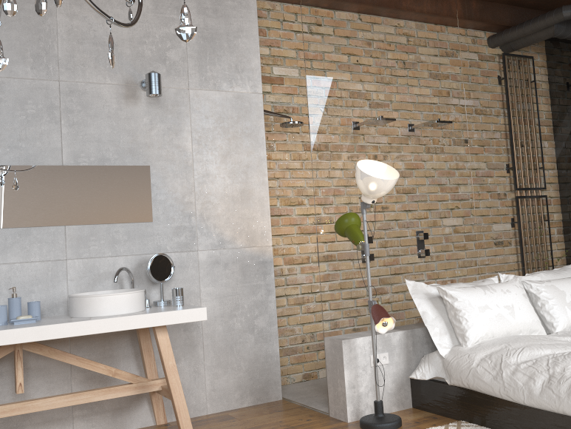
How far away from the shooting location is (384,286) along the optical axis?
14.7ft

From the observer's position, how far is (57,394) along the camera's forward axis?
403 cm

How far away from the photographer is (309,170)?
18.1ft

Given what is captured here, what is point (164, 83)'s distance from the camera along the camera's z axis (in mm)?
4492

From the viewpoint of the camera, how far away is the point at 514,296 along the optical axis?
4265 millimetres

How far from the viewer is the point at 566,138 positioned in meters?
5.50

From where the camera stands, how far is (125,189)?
4.31 metres

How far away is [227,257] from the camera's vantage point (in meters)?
4.62

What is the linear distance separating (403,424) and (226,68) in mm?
2691

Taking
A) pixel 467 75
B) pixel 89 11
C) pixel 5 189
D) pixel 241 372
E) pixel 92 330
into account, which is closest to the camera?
pixel 92 330

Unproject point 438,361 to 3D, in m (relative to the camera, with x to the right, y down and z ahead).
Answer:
(0.95, 0.91, 4.08)

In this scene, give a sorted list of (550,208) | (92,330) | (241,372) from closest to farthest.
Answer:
1. (92,330)
2. (241,372)
3. (550,208)

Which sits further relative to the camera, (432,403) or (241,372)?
(241,372)

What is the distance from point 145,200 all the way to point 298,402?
5.78 ft

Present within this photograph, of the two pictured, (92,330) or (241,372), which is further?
(241,372)

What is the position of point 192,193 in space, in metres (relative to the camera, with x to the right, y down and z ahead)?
(-0.64, -0.15, 4.53)

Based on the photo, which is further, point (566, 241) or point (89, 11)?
point (566, 241)

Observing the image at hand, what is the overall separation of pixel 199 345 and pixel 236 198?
104 centimetres

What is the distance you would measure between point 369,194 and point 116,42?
1986mm

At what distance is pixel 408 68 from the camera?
4.73 metres

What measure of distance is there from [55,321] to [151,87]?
1564 mm

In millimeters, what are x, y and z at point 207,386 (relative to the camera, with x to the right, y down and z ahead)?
(-525, 1162, 4486)

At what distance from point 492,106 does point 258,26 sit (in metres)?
1.99
